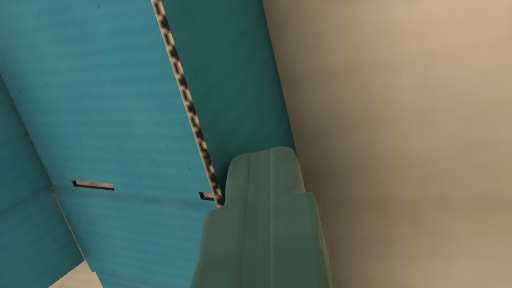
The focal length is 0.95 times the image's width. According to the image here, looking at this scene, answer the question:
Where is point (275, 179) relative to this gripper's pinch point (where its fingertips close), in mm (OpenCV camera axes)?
(1, -1, -24)

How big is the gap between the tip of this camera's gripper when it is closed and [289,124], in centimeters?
5.4

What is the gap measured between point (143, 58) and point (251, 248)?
5.62 inches

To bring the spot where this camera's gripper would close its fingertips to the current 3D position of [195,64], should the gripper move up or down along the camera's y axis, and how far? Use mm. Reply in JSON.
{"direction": "up", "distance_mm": 32}

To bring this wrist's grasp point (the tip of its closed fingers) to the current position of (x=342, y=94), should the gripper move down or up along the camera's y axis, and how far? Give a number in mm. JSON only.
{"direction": "up", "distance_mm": 29}

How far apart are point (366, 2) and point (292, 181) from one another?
0.243 feet

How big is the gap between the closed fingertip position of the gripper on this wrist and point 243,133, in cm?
1.8

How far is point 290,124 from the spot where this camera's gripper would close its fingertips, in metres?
0.057

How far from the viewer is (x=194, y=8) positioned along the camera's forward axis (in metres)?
0.135

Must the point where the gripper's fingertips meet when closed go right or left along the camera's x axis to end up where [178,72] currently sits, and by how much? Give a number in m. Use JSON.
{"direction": "left", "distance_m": 0.024}

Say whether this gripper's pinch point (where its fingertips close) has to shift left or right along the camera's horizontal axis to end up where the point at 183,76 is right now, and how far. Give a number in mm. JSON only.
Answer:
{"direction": "left", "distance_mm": 23}

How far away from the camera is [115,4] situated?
0.216 metres

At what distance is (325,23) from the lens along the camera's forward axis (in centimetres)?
17.6

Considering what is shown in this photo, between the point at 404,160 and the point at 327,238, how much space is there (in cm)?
5.9

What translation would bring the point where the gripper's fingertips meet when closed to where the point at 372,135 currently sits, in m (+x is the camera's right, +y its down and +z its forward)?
(0.041, -0.014, 0.036)

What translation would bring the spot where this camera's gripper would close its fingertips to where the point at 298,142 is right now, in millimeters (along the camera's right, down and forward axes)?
(14, -11, 55)

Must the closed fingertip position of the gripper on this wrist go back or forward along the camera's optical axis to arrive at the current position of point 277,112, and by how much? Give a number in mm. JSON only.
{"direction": "forward", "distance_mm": 37}

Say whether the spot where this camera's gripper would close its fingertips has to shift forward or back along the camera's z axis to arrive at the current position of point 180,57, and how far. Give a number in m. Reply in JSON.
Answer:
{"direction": "back", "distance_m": 0.026}

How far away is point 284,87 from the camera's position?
0.648 ft

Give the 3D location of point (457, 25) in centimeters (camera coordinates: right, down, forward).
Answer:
(6.4, -3.7, 15.5)
